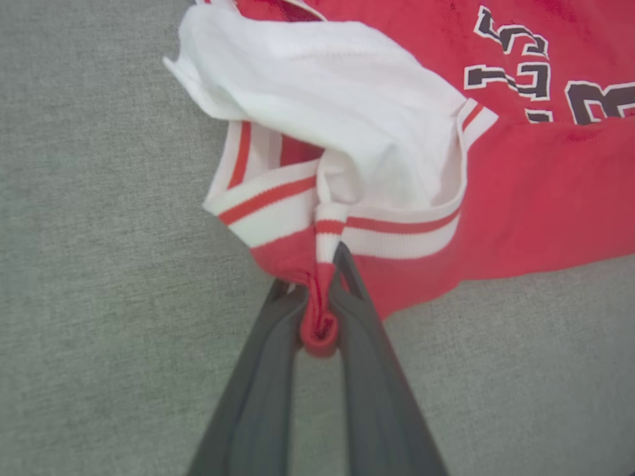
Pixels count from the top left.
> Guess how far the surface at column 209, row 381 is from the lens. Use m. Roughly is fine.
approx. 0.14 m
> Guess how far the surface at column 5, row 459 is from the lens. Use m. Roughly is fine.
approx. 0.12 m
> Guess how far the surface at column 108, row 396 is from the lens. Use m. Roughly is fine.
approx. 0.13 m
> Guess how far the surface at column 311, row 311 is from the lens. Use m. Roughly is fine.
approx. 0.08 m
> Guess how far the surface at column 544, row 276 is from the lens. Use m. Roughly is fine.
approx. 0.18 m
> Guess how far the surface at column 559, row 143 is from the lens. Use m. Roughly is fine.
approx. 0.17 m
